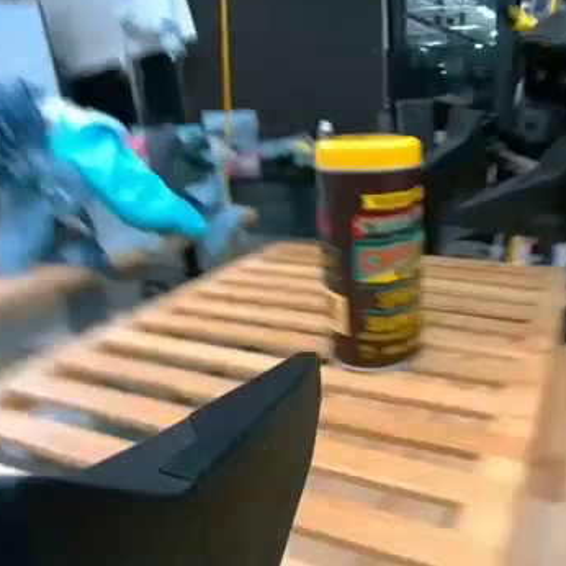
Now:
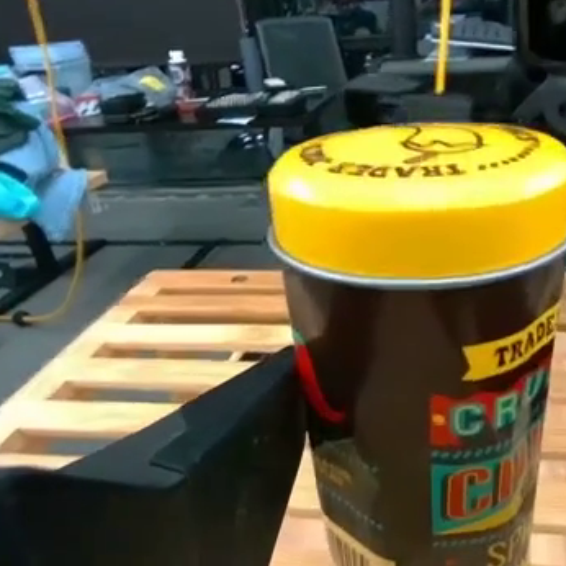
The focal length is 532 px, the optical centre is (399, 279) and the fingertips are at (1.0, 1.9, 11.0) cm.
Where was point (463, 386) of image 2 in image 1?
[362, 210]
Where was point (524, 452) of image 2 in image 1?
[398, 251]
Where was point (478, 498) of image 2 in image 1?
[372, 265]
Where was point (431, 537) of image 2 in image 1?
[355, 283]
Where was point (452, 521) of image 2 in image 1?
[362, 274]
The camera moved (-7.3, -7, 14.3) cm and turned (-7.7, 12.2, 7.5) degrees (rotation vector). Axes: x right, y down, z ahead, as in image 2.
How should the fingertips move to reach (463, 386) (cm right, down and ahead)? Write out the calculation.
In image 1: (362, 210)
Lens distortion: small
Without the rotation = (362, 210) rotated by (7.7, -12.2, -7.5) degrees = (228, 145)
Shift in y = 145 - 386 = -241 px
Pixels from centre = 145 - 279 = -134 px
Depth = (focal length × move down - pixels from centre × move ahead) / shift = (532 × (-7) - (-134) × 14.3) / (-241) = (-3724 - (-1916.2)) / (-241) = -1807.8 / (-241) = 7.5 cm
Right of the camera = (x - centre x) × depth / focal length = (463 - 399) × 7.5 / 532 = 0.9 cm
Down from the camera = (y - centre y) × depth / focal length = (386 - 279) × 7.5 / 532 = 1.5 cm
From the fingertips = (right, down, depth) - fingertips = (0.9, 1.5, 7.5) - (1.0, 1.9, 11.0) = (-0.1, -0.4, -3.5) cm
Would closing now pinch that exact spot? maybe
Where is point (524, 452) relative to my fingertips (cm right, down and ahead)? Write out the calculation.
In image 1: (398, 251)
Lens distortion: small
Without the rotation = (398, 251) rotated by (7.7, -12.2, -7.5) degrees = (273, 185)
Shift in y = 185 - 452 = -267 px
Pixels from centre = 185 - 279 = -94 px
Depth = (focal length × move down - pixels from centre × move ahead) / shift = (532 × (-7) - (-94) × 14.3) / (-267) = (-3724 - (-1344.2)) / (-267) = -2379.8 / (-267) = 8.9 cm
Right of the camera = (x - centre x) × depth / focal length = (524 - 399) × 8.9 / 532 = 2.1 cm
Down from the camera = (y - centre y) × depth / focal length = (452 - 279) × 8.9 / 532 = 2.9 cm
From the fingertips = (right, down, depth) - fingertips = (2.1, 2.9, 8.9) - (1.0, 1.9, 11.0) = (1.1, 1.0, -2.1) cm
Would closing now pinch that exact spot? yes
